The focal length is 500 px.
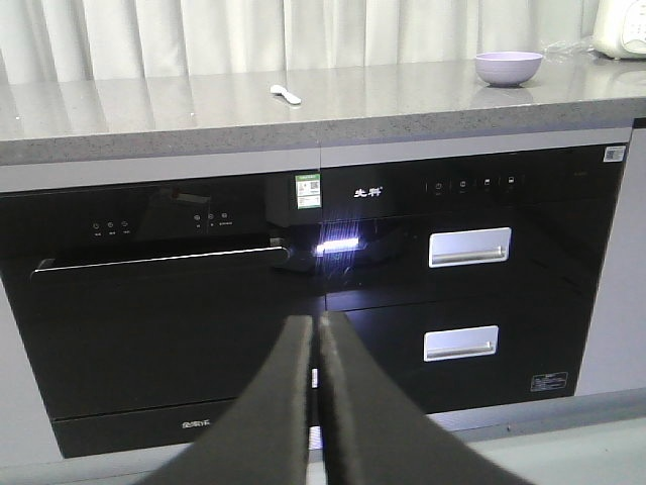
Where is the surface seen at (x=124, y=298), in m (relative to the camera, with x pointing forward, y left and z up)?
(0.938, 0.347, -0.143)

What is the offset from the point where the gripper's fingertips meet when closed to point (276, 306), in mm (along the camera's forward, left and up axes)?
(873, 70, -139)

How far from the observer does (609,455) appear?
1165 millimetres

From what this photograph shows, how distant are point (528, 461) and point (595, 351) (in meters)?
0.297

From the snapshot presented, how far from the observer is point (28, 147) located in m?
0.807

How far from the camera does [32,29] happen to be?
1332mm

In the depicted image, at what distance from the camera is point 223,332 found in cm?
100.2

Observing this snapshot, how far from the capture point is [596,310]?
3.599 feet

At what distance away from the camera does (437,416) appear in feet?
3.862

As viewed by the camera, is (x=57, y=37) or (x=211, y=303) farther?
(x=57, y=37)

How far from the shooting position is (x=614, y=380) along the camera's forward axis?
1.195m

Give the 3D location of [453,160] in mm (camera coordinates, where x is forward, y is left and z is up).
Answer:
(912, -259, 112)

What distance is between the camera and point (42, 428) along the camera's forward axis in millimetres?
1041

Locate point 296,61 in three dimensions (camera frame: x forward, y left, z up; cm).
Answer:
(140.0, 4.1, 44.8)

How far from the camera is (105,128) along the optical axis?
84.8 centimetres

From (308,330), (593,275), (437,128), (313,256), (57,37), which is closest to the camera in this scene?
(308,330)

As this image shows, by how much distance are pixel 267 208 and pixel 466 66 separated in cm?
74.9

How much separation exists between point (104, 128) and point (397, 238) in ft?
1.839

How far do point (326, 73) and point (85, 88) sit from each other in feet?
1.982

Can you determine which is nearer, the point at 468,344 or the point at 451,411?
the point at 468,344

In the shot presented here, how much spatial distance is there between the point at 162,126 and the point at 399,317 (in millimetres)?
598

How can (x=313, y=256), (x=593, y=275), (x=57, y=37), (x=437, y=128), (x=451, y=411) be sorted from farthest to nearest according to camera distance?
1. (x=57, y=37)
2. (x=451, y=411)
3. (x=593, y=275)
4. (x=313, y=256)
5. (x=437, y=128)

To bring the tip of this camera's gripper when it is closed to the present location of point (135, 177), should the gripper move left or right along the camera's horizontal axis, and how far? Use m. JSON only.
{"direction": "left", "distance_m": 0.298}

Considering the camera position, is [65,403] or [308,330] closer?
[308,330]

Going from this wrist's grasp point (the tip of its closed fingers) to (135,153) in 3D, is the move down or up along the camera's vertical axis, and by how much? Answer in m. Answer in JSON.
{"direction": "up", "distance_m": 0.144}

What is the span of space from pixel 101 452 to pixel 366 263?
0.707m

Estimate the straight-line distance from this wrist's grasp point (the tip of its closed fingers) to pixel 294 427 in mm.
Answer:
49
